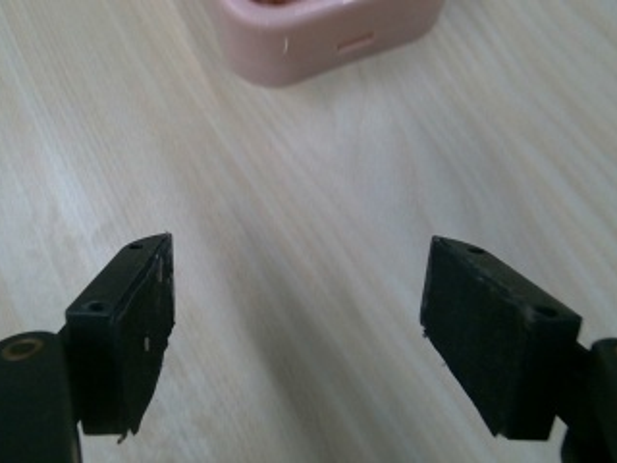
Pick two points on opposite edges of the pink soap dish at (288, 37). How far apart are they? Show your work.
Real size ≈ 6.8 cm
Edges: (222, 43), (403, 43)
Size in the image = 403 - 222 = 181 px
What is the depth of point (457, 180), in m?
0.149
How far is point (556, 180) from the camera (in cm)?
14.8
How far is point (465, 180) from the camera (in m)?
0.149
